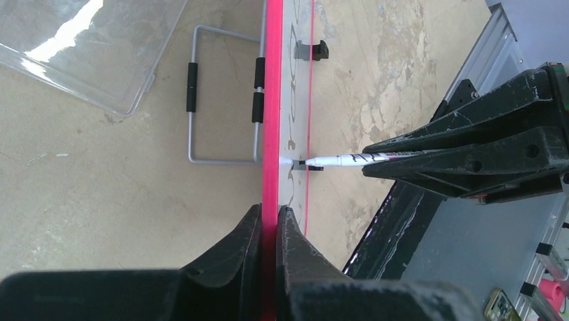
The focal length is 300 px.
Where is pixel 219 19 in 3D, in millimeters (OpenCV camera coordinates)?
(-75, -162, 349)

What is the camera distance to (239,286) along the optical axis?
2.55 inches

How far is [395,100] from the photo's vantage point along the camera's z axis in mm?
492

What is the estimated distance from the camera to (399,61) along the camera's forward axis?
1.615ft

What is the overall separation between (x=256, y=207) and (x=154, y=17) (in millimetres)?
274

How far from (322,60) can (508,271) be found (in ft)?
2.180

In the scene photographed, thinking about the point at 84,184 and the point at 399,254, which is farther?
the point at 399,254

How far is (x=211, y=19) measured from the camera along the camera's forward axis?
1.131ft

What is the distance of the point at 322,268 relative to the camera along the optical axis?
0.079 meters

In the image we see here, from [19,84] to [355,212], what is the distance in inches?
16.59

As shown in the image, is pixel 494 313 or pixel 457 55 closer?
pixel 457 55

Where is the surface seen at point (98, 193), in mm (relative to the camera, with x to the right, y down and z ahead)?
(-185, 33, 300)

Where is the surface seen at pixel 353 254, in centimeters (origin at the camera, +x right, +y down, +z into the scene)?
(10.8, 14.6, 46.5)

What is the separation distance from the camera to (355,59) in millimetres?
449

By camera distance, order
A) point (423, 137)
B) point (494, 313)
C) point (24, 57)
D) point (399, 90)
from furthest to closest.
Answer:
point (494, 313)
point (399, 90)
point (24, 57)
point (423, 137)

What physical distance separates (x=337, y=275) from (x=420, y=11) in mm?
566

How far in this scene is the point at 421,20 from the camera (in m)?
0.514

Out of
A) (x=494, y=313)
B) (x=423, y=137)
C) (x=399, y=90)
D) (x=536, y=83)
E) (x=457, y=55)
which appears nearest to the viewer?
(x=536, y=83)

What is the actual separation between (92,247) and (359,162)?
272 millimetres

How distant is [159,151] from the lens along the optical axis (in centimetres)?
32.5

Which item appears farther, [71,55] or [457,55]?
[457,55]

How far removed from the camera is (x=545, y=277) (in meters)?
0.772

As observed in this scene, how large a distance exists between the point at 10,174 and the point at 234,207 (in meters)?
0.213
